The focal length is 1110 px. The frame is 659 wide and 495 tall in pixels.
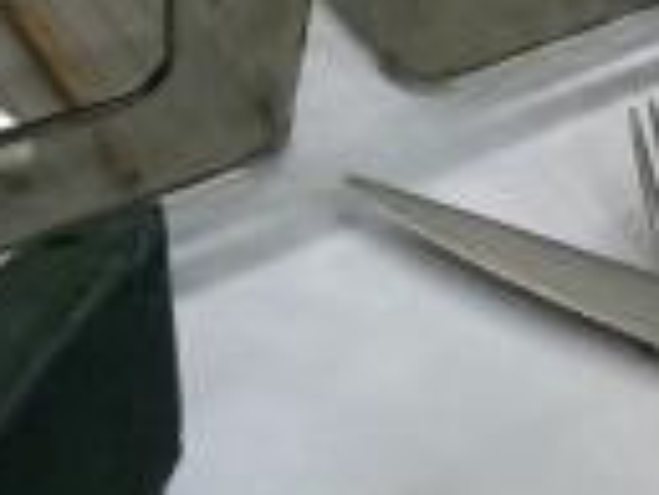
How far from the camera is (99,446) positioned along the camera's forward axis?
86 mm

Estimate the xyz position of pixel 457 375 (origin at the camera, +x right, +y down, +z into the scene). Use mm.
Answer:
(25, 24, 212)

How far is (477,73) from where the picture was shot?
0.888ft

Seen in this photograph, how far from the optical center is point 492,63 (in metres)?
0.271

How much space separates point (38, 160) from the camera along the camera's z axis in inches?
7.98

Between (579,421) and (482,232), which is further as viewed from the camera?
(482,232)

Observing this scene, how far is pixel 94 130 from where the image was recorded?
205 mm

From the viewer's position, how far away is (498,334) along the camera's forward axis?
0.719ft

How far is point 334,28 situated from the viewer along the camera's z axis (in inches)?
10.80

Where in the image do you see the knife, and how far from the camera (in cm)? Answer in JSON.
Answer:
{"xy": [600, 293], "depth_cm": 22.0}

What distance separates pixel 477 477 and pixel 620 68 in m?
0.130

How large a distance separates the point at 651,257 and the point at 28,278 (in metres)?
0.177

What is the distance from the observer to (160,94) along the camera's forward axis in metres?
0.207

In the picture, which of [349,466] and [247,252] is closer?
[349,466]

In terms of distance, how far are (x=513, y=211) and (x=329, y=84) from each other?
0.054 metres

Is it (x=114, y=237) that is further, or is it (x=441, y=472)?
(x=441, y=472)

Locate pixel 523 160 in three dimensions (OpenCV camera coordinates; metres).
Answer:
(0.045, -0.020, 0.253)

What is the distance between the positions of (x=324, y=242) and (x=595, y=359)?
6.0 centimetres
